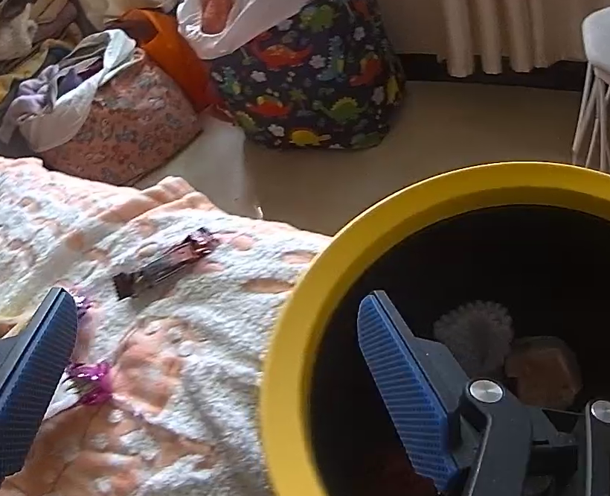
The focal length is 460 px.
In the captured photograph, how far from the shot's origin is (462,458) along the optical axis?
0.074m

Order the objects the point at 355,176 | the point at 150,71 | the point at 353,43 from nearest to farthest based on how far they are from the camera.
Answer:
the point at 353,43 < the point at 355,176 < the point at 150,71

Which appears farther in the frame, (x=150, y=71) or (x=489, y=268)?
(x=150, y=71)

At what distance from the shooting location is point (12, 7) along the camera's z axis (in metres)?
1.269

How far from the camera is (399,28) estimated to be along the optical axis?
4.130 ft

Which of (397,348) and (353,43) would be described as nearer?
(397,348)

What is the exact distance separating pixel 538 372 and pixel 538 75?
1.143 meters

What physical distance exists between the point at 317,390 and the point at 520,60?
46.03 inches

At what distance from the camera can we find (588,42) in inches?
21.56

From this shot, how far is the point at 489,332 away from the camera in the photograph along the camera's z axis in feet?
1.041

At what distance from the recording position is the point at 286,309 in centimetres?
23.7

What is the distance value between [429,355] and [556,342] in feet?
0.934

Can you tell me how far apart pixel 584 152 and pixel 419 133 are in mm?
565

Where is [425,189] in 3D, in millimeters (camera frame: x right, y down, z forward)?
(78, -35, 286)

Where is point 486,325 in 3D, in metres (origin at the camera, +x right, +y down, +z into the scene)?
(0.135, 0.059, 0.317)

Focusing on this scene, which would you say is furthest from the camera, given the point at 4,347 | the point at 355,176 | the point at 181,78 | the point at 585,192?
the point at 181,78

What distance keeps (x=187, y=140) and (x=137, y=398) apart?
136.7 cm

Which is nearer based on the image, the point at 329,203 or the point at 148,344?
the point at 148,344

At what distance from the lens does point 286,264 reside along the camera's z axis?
12.56 inches

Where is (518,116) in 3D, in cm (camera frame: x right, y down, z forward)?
(61.5, -33.8, 114.8)

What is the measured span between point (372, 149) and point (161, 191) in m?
0.904

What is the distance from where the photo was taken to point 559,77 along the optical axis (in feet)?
3.689

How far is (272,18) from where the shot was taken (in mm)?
947
